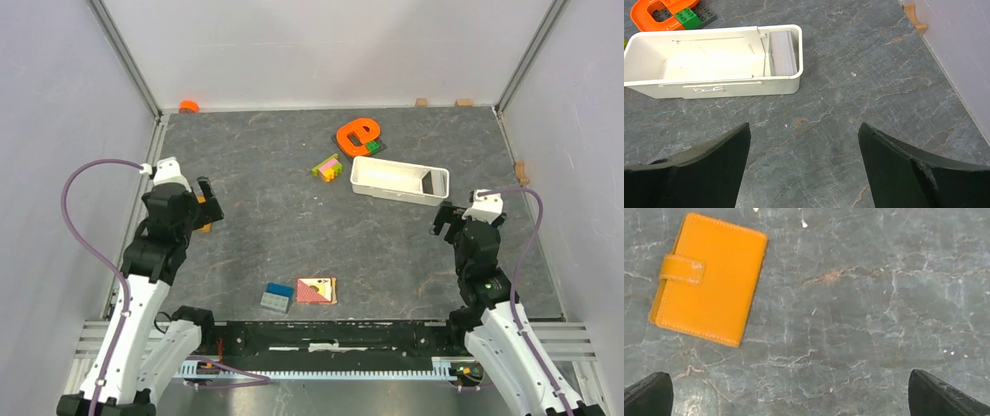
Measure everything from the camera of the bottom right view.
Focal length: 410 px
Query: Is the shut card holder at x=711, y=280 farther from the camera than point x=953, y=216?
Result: no
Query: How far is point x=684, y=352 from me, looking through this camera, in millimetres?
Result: 350 millimetres
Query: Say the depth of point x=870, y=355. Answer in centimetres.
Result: 38 centimetres
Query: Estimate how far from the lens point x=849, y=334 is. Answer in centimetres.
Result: 38 centimetres
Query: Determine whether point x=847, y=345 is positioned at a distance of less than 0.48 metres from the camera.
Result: yes
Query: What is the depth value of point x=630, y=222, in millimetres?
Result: 370 millimetres
